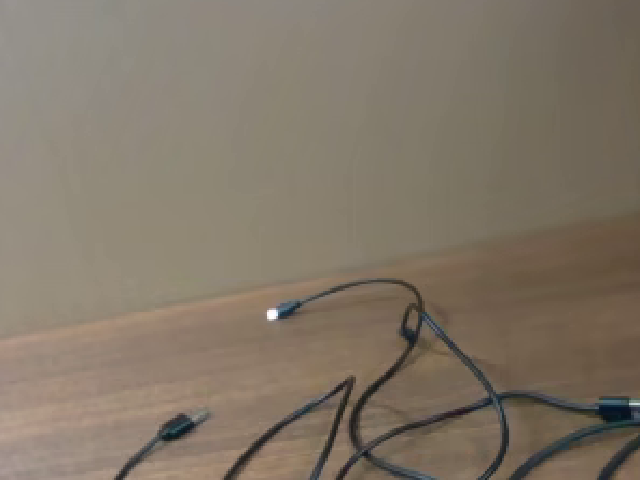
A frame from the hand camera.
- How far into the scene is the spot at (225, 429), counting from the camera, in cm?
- about 44.6 cm
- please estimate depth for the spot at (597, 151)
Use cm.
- about 59.9 cm
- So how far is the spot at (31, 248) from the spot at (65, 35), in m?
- about 0.191 m
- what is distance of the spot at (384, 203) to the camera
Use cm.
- about 61.4 cm
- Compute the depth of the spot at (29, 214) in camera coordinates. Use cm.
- about 61.3 cm
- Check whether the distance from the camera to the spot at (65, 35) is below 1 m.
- yes
